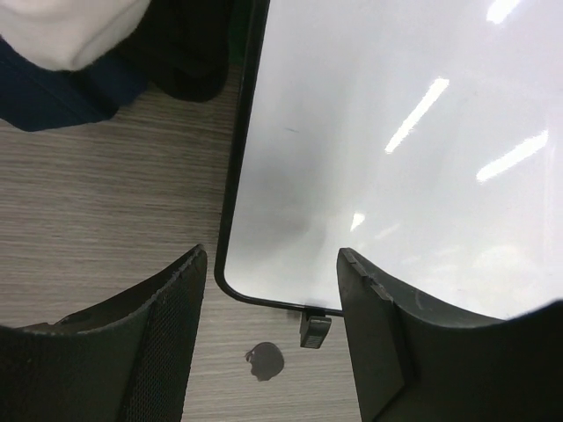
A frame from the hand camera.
Q1. Length of the straight line joining the spot at (428, 389) and the spot at (324, 361) in cm? Leave out the unit.
A1. 21

Q2. Camera-to-spot at (324, 361) range in cm? Leave out the unit.
A2. 26

Q3. Camera-to-spot at (266, 316) range in cm? Leave out the unit.
A3. 24

Q4. Checking: how far is the spot at (273, 348) from my camera right now in cm? Leave out the unit.
A4. 24

Q5. Length of the straight line joining the spot at (288, 324) and the spot at (266, 316) in cm? Leave out the unit.
A5. 2

Q6. Which one's further back, the spot at (428, 389) or the spot at (288, 324)?
A6. spot at (288, 324)

